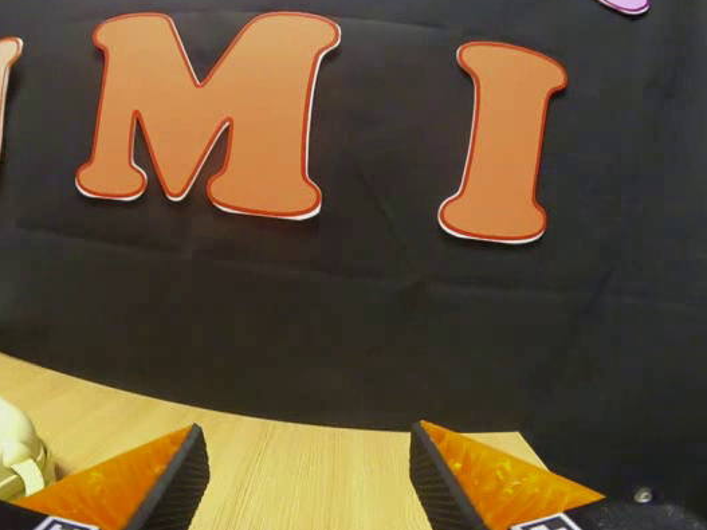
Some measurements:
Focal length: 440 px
1. the depth at the spot at (582, 161)? Reply in plain English.
The spot at (582, 161) sits 531 millimetres from the camera.
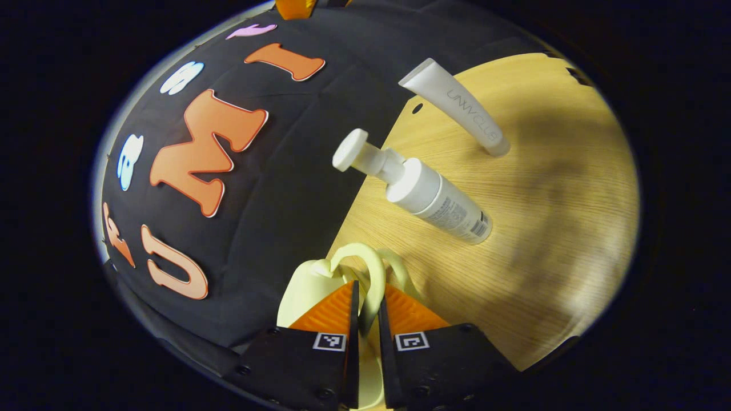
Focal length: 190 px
2. the depth at the spot at (349, 96)? Reply in plain English.
The spot at (349, 96) sits 564 millimetres from the camera.
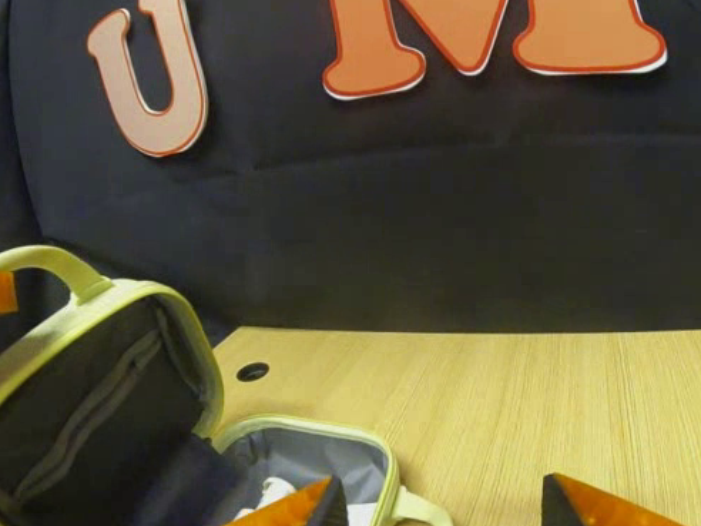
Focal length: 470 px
3. the depth at the wooden table at (658, 429)? Reply in plain English.
The wooden table at (658, 429) sits 355 millimetres from the camera.
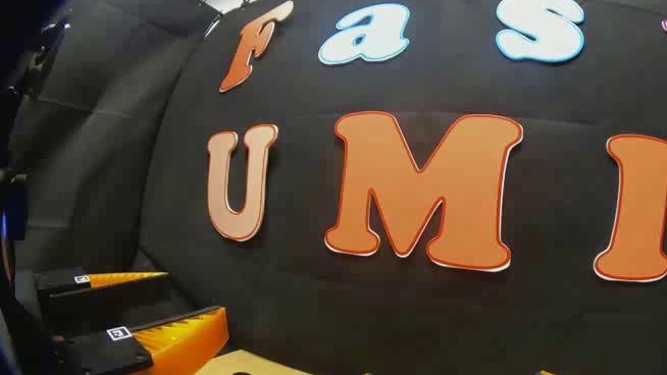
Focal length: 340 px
4. the depth at the spot at (262, 290)? Reply in plain English.
The spot at (262, 290) sits 736 millimetres from the camera.
